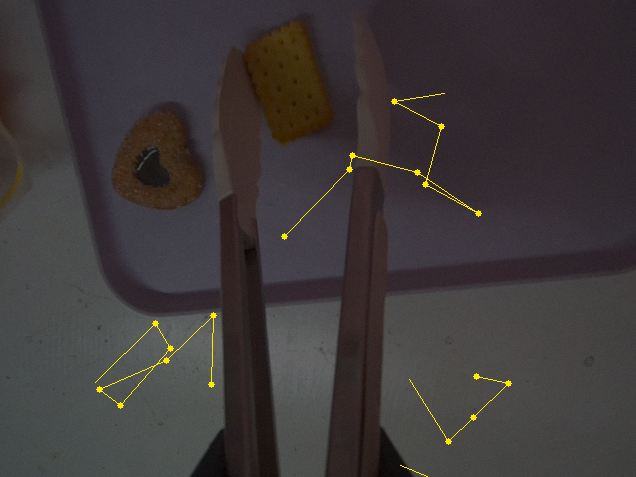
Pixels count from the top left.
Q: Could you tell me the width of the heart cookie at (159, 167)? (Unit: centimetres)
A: Roughly 4.9 cm.
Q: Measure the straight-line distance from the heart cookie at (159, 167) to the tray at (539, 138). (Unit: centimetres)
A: About 20.5 cm, straight-line.
